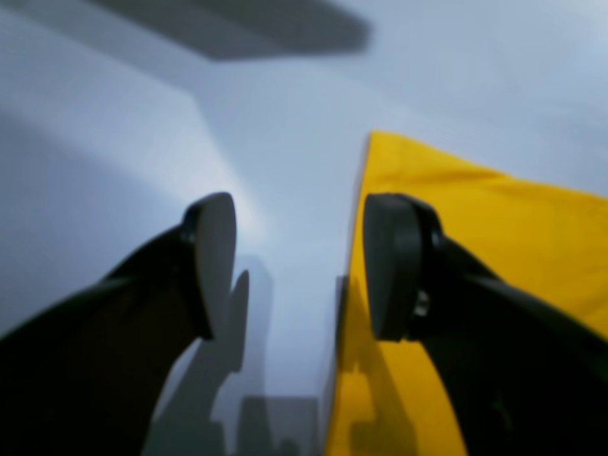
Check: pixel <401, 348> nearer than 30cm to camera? Yes
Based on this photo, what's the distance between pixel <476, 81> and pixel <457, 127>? 4.3cm
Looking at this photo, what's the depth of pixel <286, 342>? 17.6cm
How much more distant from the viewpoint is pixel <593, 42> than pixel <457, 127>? 3.8cm
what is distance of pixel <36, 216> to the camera 18.1cm
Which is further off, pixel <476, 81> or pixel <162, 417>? Pixel <476, 81>
